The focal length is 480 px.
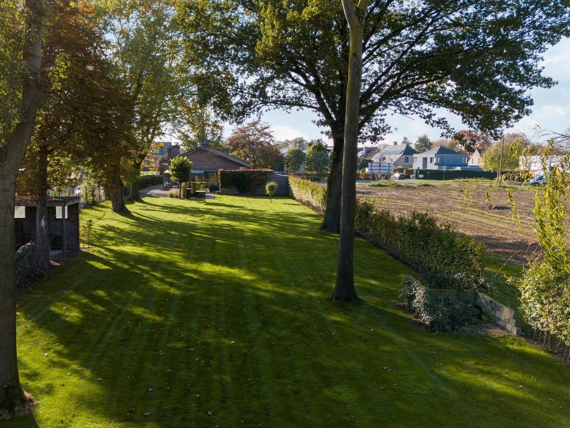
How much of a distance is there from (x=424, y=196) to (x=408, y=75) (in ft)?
98.2

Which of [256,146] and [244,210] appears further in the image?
[256,146]

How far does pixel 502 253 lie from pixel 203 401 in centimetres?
1626

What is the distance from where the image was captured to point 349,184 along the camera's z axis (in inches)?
548

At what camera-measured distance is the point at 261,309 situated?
12.8m

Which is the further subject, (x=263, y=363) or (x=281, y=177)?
(x=281, y=177)

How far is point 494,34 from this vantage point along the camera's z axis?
19.7 m

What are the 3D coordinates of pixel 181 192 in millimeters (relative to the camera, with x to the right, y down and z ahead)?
(-9770, -1979, 44691)

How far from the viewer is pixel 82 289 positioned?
14.1 metres

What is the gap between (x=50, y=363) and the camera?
8930 millimetres

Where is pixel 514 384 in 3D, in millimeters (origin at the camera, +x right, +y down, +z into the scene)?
(3975, 2976, 8830)

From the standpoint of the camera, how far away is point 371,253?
2089 cm

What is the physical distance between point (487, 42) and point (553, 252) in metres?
14.8

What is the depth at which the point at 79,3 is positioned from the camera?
16225 millimetres

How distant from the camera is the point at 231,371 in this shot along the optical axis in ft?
29.4

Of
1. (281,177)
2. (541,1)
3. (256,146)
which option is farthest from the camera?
(256,146)

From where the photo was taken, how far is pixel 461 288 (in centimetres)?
1318

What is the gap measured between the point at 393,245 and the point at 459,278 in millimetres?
7176

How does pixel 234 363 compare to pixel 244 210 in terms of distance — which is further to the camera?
pixel 244 210

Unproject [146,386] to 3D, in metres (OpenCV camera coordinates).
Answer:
(-2.39, 2.99, 8.14)

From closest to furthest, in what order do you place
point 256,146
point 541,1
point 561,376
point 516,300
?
point 561,376 → point 516,300 → point 541,1 → point 256,146

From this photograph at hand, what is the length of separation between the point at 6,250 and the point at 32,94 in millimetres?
2613

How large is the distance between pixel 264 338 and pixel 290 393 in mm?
2616
